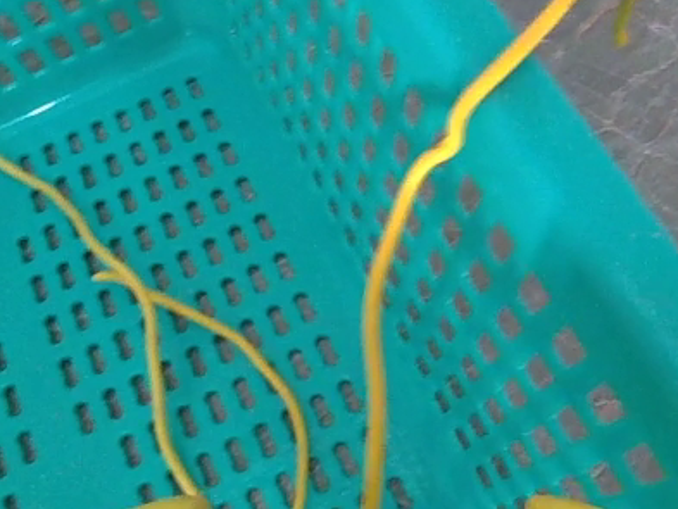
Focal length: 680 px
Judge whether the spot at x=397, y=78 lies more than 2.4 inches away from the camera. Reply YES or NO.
YES
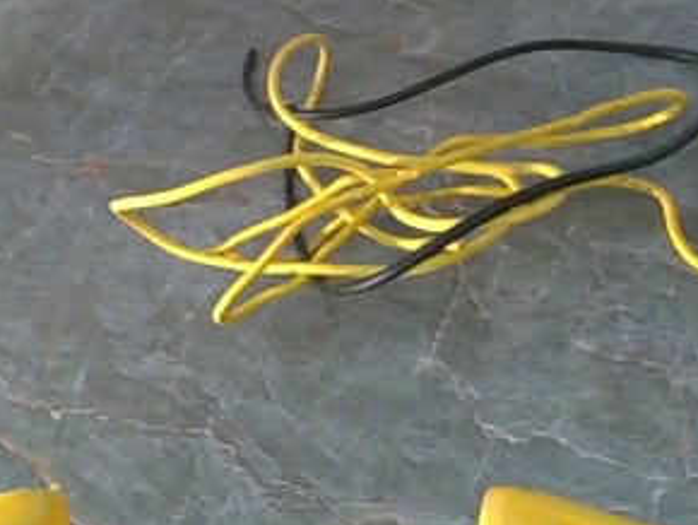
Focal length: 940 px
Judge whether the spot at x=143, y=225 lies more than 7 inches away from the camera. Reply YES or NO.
YES
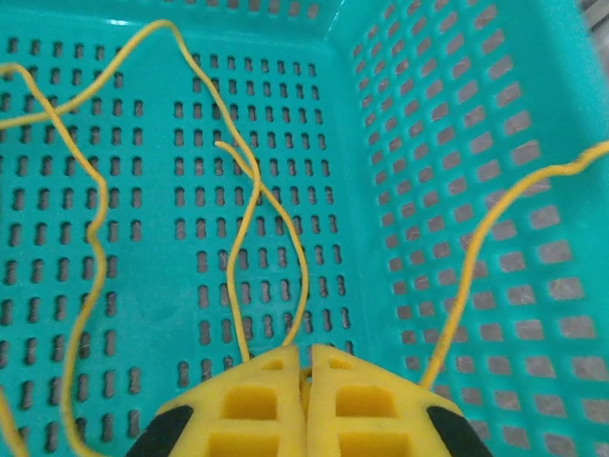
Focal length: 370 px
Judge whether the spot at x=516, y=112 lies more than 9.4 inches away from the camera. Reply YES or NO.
NO
